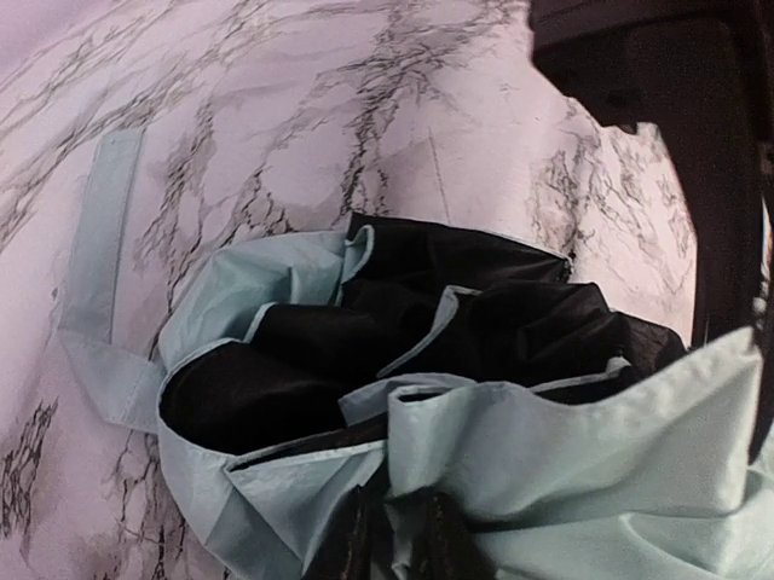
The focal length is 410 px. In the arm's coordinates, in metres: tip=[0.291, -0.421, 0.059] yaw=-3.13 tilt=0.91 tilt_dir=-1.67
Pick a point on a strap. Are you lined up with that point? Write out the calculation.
Strap: at (122, 381)
Where the gripper would land if lowered vertically: (398, 510)
Error right in the image: about -0.108 m
Error up in the image: about 0.039 m
Image right, in the arm's axes = (cos(yaw), sin(yaw)) = (cos(-3.13), sin(-3.13)) = (-1.000, -0.012)
Image up, in the arm's axes = (-sin(yaw), cos(yaw)) = (0.012, -1.000)
Move = error right * image right + error up * image up = -0.108 * (-1.000, -0.012) + 0.039 * (0.012, -1.000) = (0.108, -0.038) m
Target = tip + move = (0.291, -0.421) + (0.108, -0.038) = (0.399, -0.459) m
Distance to move = sqrt(0.108^2 + (-0.038)^2) = 0.114 m
Lined up (within 0.02 m)? 0.114 >= 0.02, so no
